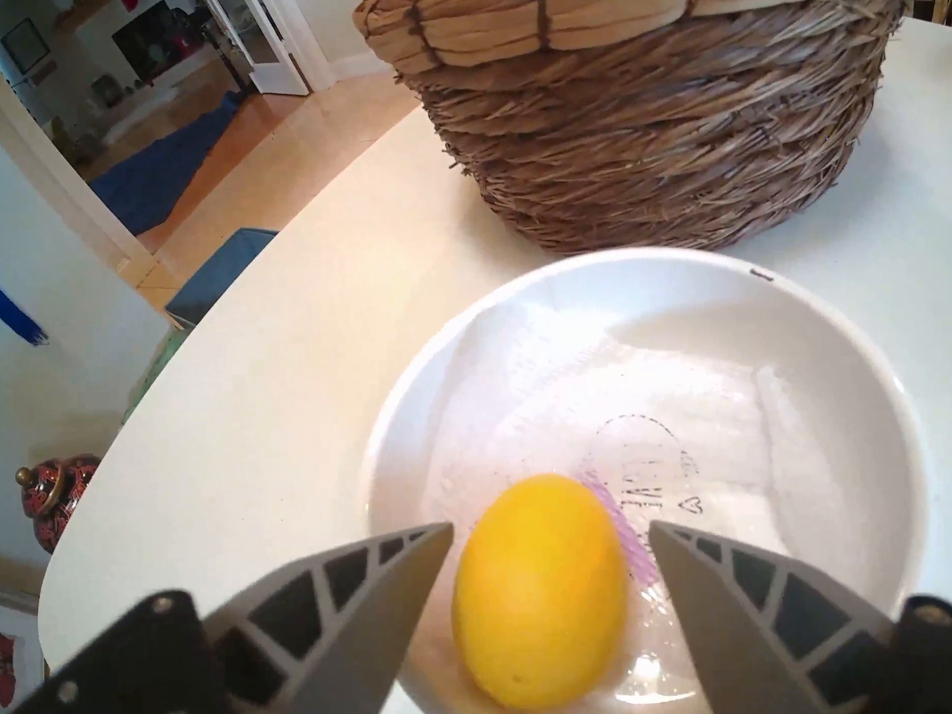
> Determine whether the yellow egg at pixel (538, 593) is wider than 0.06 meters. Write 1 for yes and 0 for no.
0
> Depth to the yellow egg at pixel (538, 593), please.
Around 10.4 centimeters.
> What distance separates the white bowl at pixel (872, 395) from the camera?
The white bowl at pixel (872, 395) sits about 11.4 centimeters away.
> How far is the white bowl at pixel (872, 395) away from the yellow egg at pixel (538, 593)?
They're about 9.1 centimeters apart.
